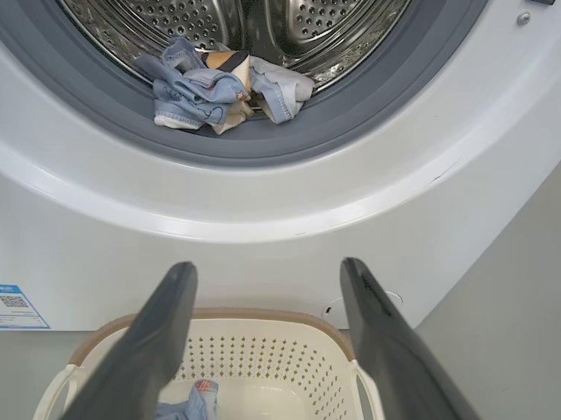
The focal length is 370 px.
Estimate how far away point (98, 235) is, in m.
0.320
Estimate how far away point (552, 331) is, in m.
0.565
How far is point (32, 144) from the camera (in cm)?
26.4
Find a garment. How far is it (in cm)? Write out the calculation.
Position in the image: (281, 86)
Edges: (266, 113), (284, 68)
Apparent size = √((284 - 266)² + (113 - 68)²) = 48 px
Physical size ≈ 4.1 cm
Distance from the camera = focal length × physical size / apparent size = 370 × 4.1 / 48 = 31.6 cm
